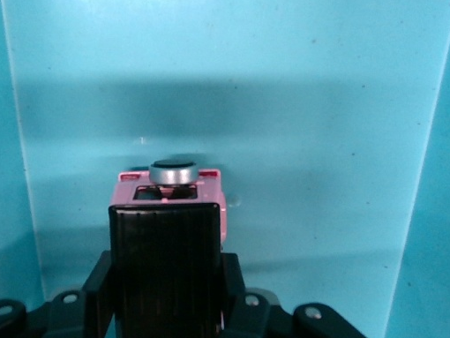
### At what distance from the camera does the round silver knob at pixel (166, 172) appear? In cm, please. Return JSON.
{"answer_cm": 14.4}

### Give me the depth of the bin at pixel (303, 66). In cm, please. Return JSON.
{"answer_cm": 16.8}

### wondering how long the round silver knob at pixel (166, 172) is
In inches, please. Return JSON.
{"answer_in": 0.8}

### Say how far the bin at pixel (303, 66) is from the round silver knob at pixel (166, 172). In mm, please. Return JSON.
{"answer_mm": 86}

